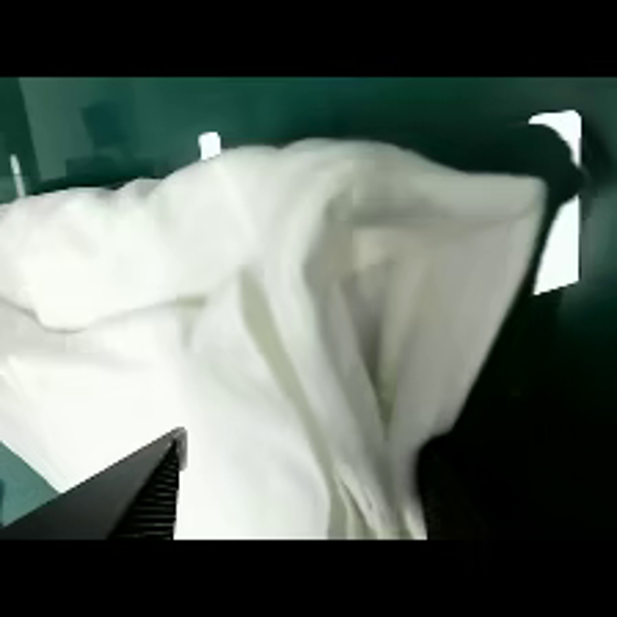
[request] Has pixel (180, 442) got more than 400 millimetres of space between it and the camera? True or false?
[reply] false
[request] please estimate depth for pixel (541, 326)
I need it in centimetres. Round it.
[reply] 13 centimetres
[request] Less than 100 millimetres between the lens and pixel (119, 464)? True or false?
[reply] false
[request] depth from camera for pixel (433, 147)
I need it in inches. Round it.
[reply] 5 inches
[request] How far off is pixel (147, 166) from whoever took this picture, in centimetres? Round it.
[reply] 20 centimetres
